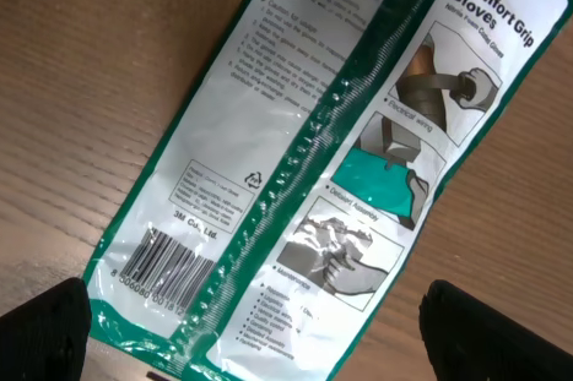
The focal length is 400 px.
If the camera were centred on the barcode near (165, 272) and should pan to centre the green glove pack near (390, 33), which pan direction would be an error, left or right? left
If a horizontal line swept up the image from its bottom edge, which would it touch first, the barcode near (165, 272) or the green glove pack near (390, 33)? the barcode
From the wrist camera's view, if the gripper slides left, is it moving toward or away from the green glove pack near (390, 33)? away from
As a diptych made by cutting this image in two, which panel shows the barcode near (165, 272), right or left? left
